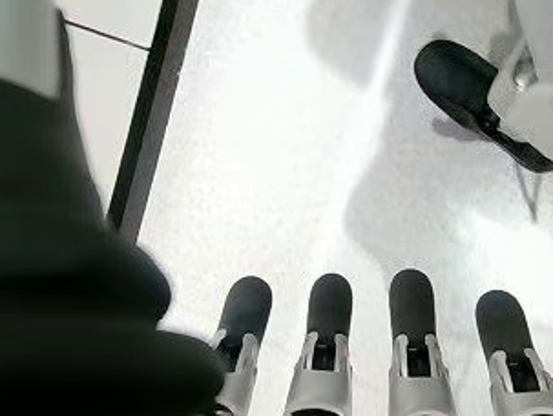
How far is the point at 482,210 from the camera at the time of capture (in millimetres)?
578

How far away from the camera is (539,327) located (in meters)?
0.569

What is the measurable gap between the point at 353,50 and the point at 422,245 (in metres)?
0.225

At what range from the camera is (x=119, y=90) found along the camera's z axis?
60.5cm

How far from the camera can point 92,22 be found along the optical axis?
54.0cm

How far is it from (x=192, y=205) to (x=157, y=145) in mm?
83

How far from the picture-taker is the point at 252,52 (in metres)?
0.653

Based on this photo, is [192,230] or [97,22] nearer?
[97,22]

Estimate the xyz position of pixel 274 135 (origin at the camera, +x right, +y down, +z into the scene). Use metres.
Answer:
(-0.002, -0.083, 0.655)

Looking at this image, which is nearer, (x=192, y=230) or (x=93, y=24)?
(x=93, y=24)

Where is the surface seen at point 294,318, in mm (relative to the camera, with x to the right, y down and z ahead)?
(22, 128, 671)

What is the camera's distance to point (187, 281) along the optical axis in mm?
716

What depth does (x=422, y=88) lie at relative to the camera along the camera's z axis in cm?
56.8

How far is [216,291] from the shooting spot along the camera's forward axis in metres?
0.703

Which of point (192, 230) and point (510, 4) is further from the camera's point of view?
point (192, 230)

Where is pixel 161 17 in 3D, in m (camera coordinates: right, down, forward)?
(-0.119, -0.202, 0.619)

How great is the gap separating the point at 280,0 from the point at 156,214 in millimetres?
294

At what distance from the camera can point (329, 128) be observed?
625 millimetres

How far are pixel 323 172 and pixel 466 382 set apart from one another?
274 mm

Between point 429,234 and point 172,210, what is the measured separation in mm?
311

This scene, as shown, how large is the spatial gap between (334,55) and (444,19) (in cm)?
12.2
